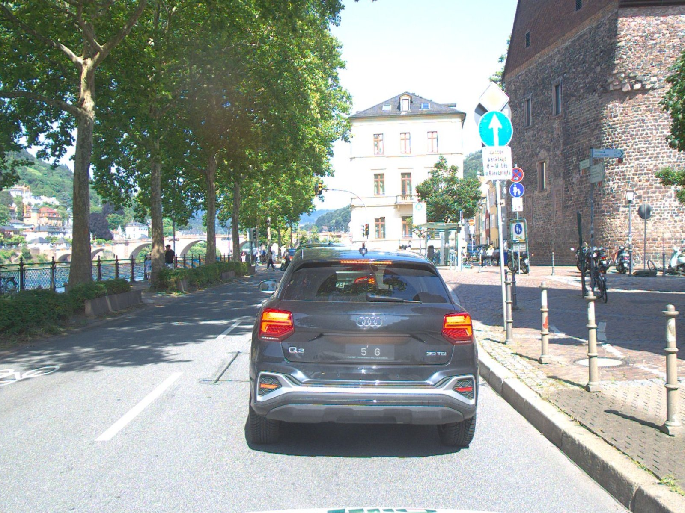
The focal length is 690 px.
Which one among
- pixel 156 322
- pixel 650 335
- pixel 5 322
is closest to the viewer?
pixel 650 335

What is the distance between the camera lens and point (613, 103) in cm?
3978

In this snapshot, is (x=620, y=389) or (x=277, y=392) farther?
(x=620, y=389)

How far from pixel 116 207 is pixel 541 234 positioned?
28.7 meters

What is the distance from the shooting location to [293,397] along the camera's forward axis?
4.97 meters

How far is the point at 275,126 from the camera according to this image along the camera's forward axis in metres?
34.4

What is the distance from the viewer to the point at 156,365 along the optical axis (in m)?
9.10

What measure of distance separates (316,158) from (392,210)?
87.0ft

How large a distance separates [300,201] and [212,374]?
69.7 meters

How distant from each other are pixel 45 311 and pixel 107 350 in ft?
11.2

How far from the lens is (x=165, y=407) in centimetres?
658

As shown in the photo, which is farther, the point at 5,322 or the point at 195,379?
the point at 5,322

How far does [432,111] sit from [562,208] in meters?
25.7

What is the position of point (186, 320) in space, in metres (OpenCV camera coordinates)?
(-3.47, 1.36, 15.44)

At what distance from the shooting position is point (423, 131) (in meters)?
68.4

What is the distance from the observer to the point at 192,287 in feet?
95.3

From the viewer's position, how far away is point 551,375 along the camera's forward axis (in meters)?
7.34

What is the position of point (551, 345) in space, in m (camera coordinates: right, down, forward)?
(2.49, 1.02, 8.24)

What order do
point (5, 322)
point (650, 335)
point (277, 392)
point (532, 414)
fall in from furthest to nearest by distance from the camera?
point (5, 322) > point (650, 335) > point (532, 414) > point (277, 392)

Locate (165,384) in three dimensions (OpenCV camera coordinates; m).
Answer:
(-1.98, 1.38, 7.76)

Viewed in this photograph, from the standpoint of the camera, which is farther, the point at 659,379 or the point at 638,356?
the point at 638,356

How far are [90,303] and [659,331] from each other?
1258 cm

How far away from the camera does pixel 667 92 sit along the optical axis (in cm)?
1972
